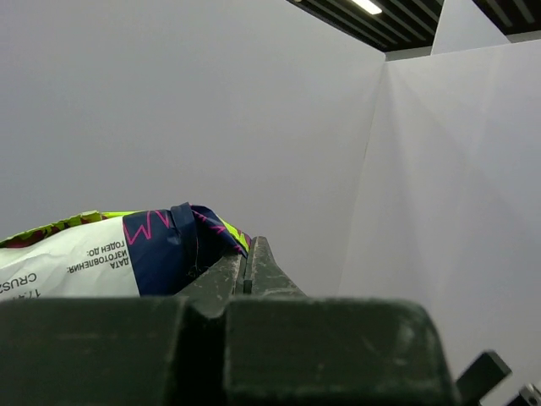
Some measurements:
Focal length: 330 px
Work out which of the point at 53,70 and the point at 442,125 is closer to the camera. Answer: The point at 53,70.
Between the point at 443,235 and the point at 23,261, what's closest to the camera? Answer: The point at 23,261.
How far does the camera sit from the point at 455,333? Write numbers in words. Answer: Sixty-six centimetres.
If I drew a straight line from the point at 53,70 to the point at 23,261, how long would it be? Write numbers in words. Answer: Thirty-nine centimetres.
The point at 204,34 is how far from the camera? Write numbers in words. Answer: Fifty-two centimetres.
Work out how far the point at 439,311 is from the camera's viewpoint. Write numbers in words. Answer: Sixty-nine centimetres.
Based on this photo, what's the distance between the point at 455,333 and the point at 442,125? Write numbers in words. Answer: Forty-two centimetres.
